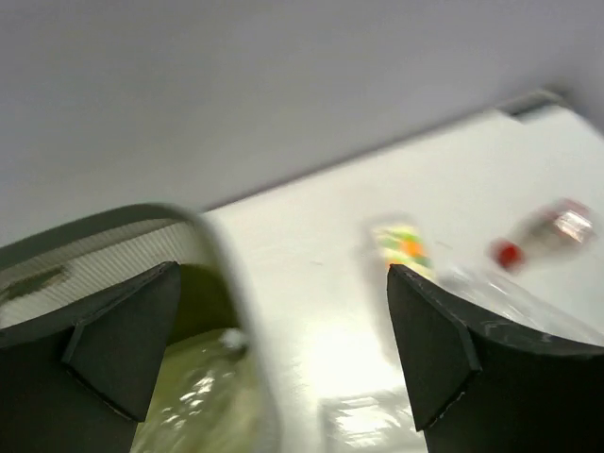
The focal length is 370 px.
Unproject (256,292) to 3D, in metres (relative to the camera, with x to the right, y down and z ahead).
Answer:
(-0.060, 0.096, 0.576)

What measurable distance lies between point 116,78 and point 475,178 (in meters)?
0.582

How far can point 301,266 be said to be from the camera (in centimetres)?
59.3

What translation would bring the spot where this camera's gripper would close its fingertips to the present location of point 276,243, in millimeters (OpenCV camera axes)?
(-26, 6, 468)

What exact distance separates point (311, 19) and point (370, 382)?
1.537 ft

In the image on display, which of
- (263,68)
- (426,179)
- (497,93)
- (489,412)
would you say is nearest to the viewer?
(489,412)

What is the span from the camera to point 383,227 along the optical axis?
532 millimetres

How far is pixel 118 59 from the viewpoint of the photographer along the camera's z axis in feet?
1.290

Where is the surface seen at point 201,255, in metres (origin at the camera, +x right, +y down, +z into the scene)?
(-0.086, 0.023, 0.340)

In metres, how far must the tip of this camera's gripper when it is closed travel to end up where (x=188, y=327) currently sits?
0.377

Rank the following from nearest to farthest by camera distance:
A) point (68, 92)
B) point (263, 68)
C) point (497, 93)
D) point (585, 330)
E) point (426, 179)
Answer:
1. point (68, 92)
2. point (263, 68)
3. point (585, 330)
4. point (426, 179)
5. point (497, 93)

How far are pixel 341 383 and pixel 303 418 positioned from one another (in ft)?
0.219

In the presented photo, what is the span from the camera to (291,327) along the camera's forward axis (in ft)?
1.786

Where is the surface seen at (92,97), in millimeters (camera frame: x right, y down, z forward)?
(-230, -150, 416)

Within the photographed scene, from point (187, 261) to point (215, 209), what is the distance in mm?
303

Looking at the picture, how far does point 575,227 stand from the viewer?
54.9 cm

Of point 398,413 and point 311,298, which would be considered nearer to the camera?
point 398,413

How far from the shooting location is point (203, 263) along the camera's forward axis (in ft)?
1.184

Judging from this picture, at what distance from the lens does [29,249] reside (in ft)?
0.973

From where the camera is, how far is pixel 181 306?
43.1 cm

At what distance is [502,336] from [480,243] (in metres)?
0.576

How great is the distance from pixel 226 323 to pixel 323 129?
33.8 centimetres

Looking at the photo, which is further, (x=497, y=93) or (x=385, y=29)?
(x=497, y=93)

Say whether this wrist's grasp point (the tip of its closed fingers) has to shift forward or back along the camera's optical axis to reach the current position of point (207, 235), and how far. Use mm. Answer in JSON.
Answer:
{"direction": "forward", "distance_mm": 136}

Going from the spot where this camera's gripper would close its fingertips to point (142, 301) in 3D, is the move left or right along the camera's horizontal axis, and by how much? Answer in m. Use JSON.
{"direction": "left", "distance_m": 0.043}

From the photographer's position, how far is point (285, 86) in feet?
1.655
